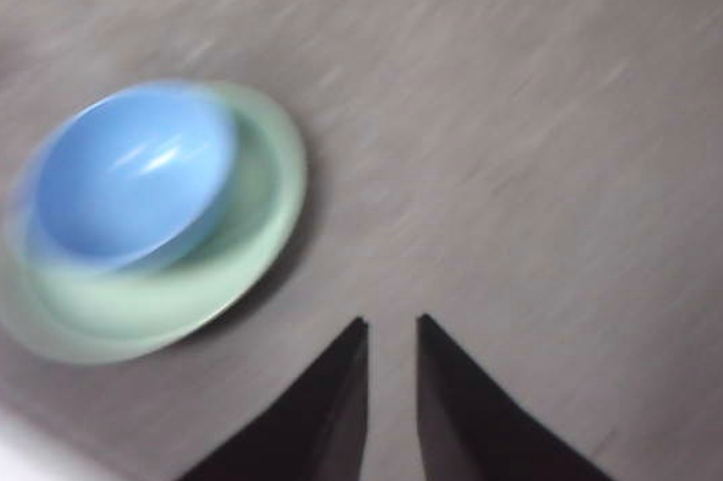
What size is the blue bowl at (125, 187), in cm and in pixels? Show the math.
Real span ≈ 13.4 cm
Opposite edges: (25, 179), (232, 172)
Span in the image = √((232 - 25)² + (179 - 172)²) = 207 px
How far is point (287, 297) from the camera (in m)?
0.40
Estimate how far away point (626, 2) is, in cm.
49.4
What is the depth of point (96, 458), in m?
0.36
